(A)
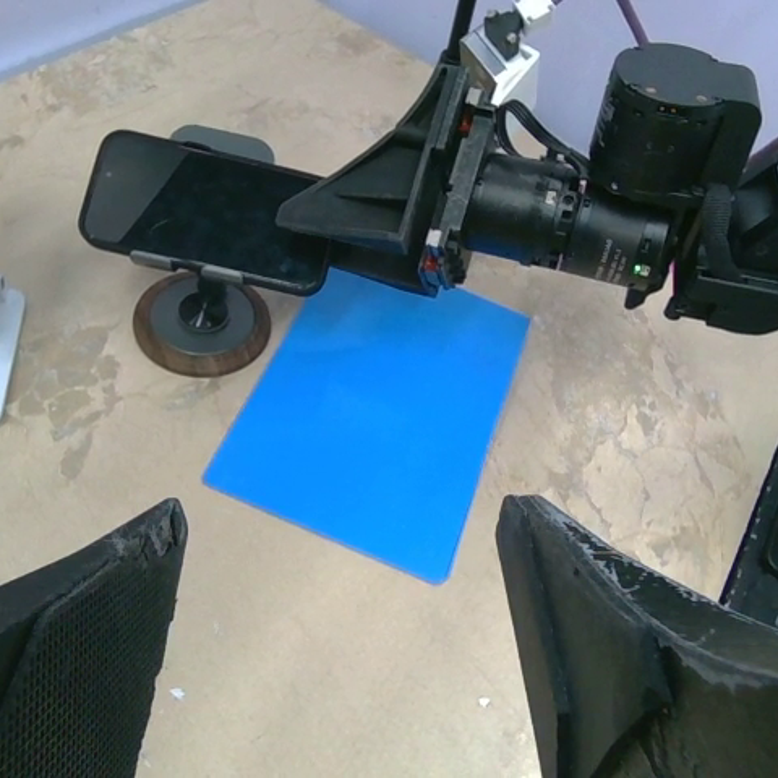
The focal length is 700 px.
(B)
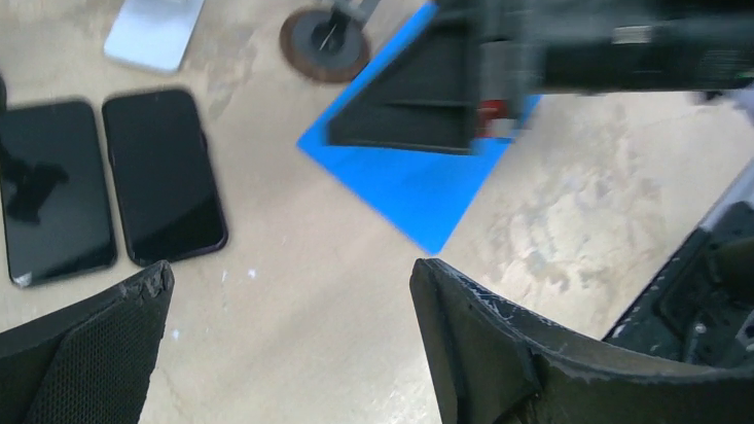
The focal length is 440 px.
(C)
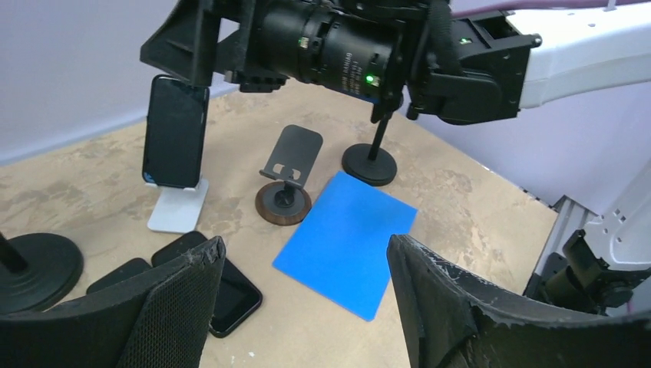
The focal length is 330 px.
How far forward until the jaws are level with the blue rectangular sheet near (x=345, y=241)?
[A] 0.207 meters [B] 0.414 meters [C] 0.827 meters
A
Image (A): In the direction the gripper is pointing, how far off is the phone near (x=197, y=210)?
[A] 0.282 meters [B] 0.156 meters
A
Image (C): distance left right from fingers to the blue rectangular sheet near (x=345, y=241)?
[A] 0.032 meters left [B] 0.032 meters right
B
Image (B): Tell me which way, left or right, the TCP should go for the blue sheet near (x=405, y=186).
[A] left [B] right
B
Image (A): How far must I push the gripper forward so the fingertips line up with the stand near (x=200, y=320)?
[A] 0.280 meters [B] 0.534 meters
A
